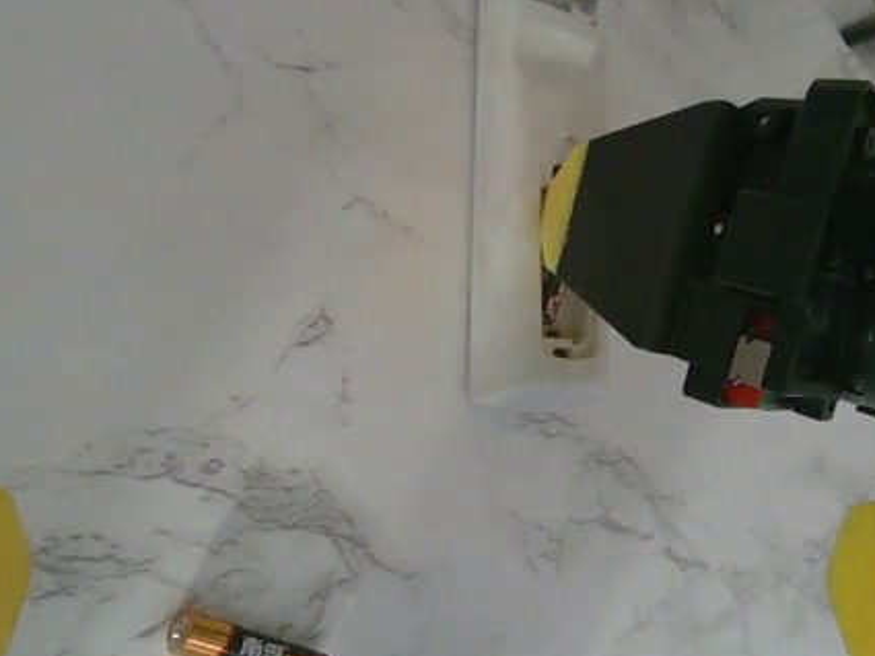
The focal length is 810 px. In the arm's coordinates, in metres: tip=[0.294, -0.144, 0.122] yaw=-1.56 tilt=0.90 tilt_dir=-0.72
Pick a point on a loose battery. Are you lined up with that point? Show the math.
Loose battery: at (250, 646)
Spot straight below the gripper: (112, 456)
Error right in the picture ≈ 0.032 m
Error up in the picture ≈ -0.045 m
Picture right, in the arm's axes = (cos(yaw), sin(yaw)) = (cos(-1.56), sin(-1.56)) = (0.011, -1.000)
Picture up, in the arm's axes = (-sin(yaw), cos(yaw)) = (1.000, 0.011)
Move = error right · picture right + error up · picture up = 0.032 · (0.011, -1.000) + (-0.045) · (1.000, 0.011) = (-0.045, -0.032) m
New position = tip + move = (0.294, -0.144) + (-0.045, -0.032) = (0.249, -0.176) m
Distance to move = √((-0.045)² + (-0.032)²) = 0.055 m
Lined up (within 0.02 m)? 0.055 ≥ 0.02, so no
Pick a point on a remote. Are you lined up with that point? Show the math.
Remote: at (530, 107)
Spot straight below the gripper: (112, 456)
Error right in the picture ≈ 0.113 m
Error up in the picture ≈ 0.101 m
Picture right, in the arm's axes = (cos(yaw), sin(yaw)) = (cos(-1.56), sin(-1.56)) = (0.011, -1.000)
Picture up, in the arm's axes = (-sin(yaw), cos(yaw)) = (1.000, 0.011)
Move = error right · picture right + error up · picture up = 0.113 · (0.011, -1.000) + 0.101 · (1.000, 0.011) = (0.102, -0.112) m
New position = tip + move = (0.294, -0.144) + (0.102, -0.112) = (0.396, -0.256) m
Distance to move = √(0.102² + (-0.112)²) = 0.151 m
Lined up (within 0.02 m)? 0.151 ≥ 0.02, so no
